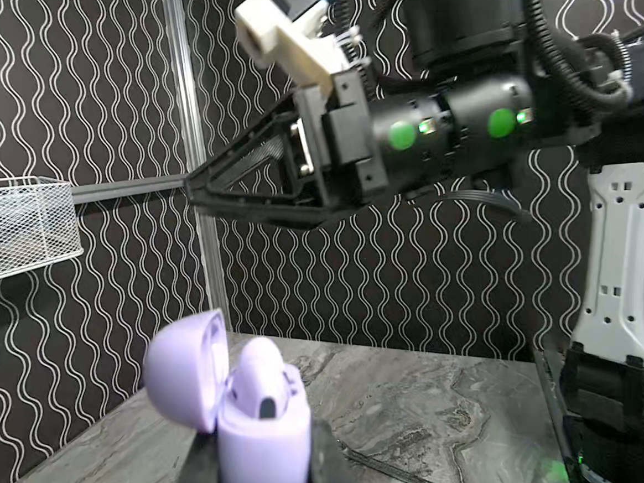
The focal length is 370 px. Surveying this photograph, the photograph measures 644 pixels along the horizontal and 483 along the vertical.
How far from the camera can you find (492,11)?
213mm

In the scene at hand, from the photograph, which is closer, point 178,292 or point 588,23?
point 588,23

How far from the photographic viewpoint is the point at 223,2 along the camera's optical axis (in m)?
0.85

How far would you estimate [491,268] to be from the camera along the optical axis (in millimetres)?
766

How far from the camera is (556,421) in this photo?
1.921ft

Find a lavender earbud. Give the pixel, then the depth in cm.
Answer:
(263,375), 8.2 cm

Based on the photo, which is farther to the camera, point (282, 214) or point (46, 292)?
point (46, 292)

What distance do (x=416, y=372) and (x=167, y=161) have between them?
2.351 ft

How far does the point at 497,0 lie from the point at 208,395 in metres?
0.23

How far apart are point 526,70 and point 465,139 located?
0.06m

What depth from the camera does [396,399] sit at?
2.168 feet

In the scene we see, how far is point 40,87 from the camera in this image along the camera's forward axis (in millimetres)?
599

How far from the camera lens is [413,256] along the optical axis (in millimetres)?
814

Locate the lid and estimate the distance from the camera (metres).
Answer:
[185,370], 0.076 metres

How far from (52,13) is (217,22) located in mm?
365

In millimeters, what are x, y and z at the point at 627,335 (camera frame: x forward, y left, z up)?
(424, -301, -87)

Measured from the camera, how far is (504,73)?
0.23 meters

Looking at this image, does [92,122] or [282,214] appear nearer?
[282,214]

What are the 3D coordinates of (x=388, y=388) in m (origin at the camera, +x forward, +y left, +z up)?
(0.690, -0.112, -0.242)
